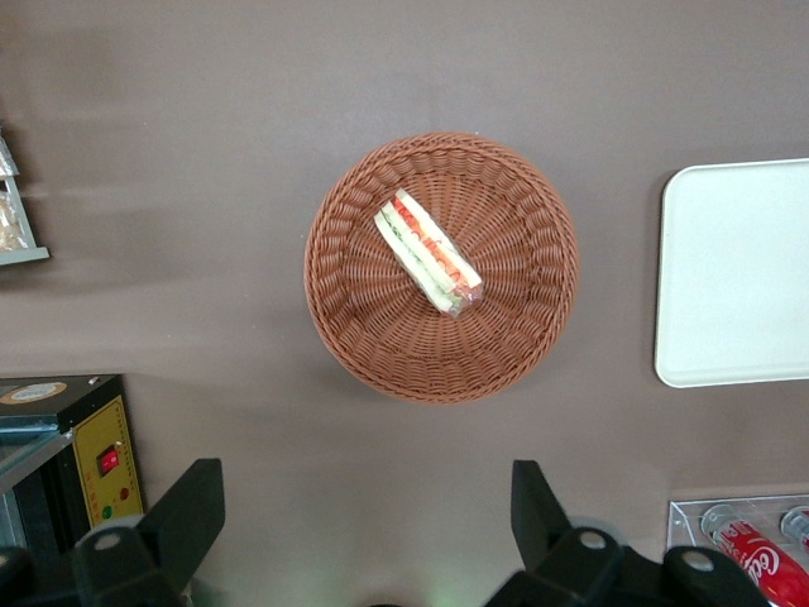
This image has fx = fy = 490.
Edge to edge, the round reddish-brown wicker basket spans 291 millimetres.
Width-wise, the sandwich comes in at 51 millimetres.
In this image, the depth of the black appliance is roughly 510 millimetres.
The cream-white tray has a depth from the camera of 579 millimetres.
